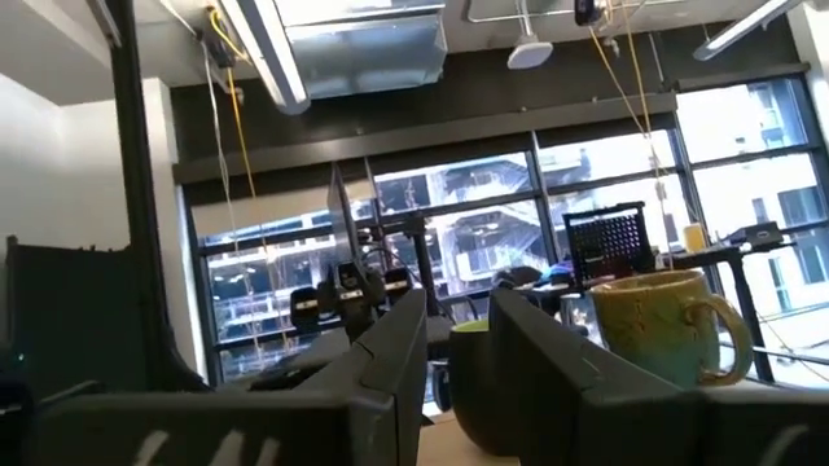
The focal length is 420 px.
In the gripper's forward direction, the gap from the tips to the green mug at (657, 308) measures 8.5 inches.
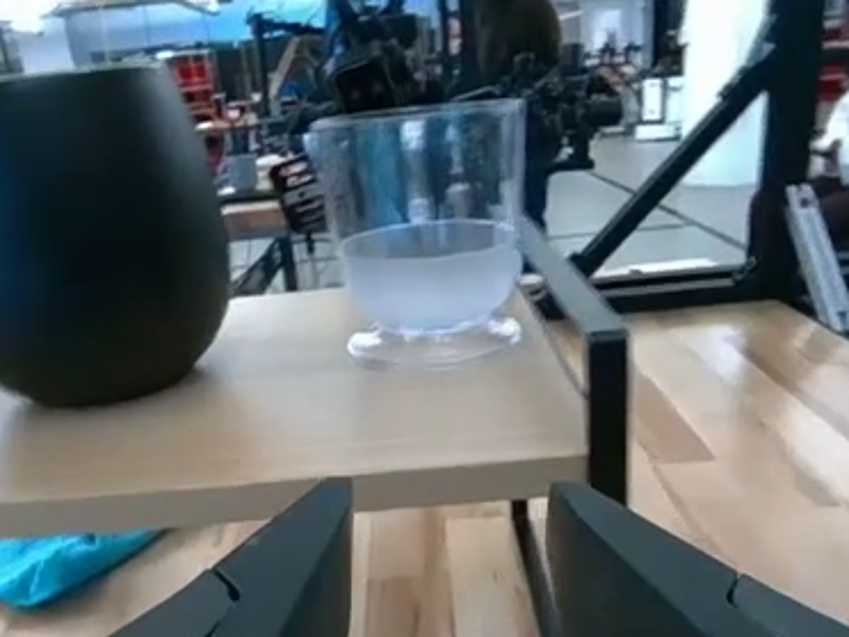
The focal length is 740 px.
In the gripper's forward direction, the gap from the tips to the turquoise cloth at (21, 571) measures 9.9 inches.
